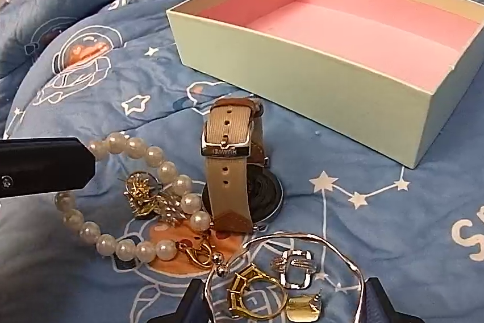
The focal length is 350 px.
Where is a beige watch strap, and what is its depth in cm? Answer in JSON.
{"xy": [234, 119], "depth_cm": 13.2}
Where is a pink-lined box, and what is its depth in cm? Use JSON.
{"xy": [376, 57], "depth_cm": 24.3}
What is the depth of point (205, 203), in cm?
16.8
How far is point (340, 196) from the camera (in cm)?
16.8
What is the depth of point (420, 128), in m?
0.152
